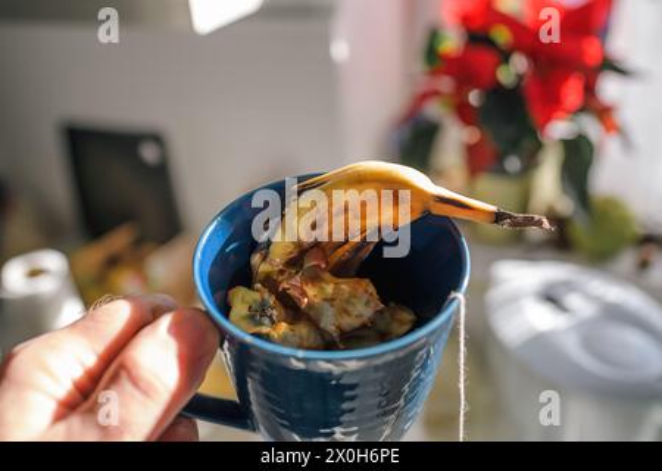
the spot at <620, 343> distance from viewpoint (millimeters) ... 666
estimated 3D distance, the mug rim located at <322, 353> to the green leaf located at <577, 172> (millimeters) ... 437
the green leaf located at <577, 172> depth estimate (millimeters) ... 711
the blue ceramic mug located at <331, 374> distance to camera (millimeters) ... 327
